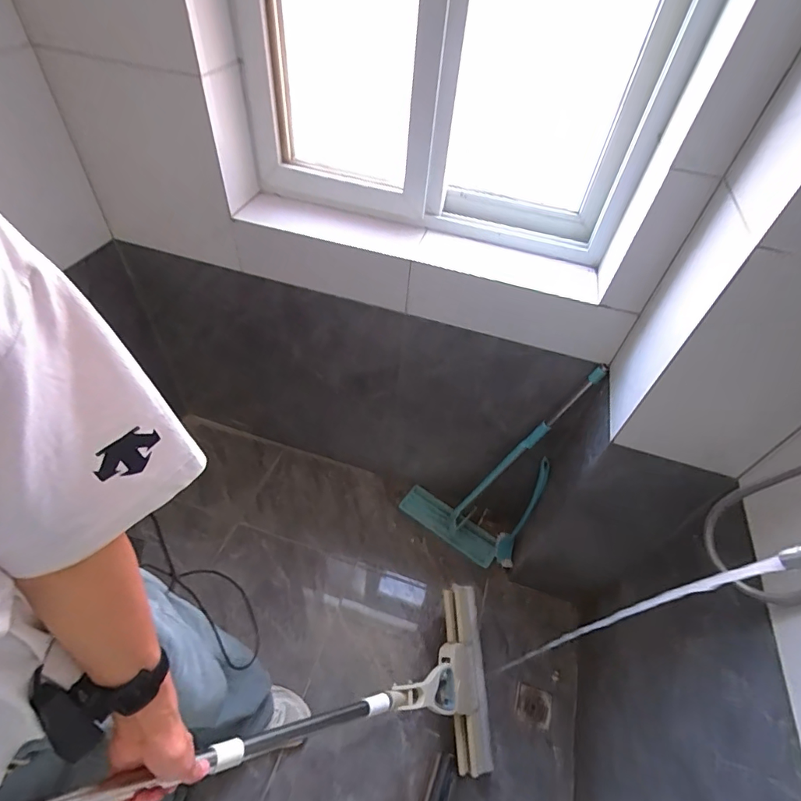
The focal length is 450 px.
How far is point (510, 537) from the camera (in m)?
1.233
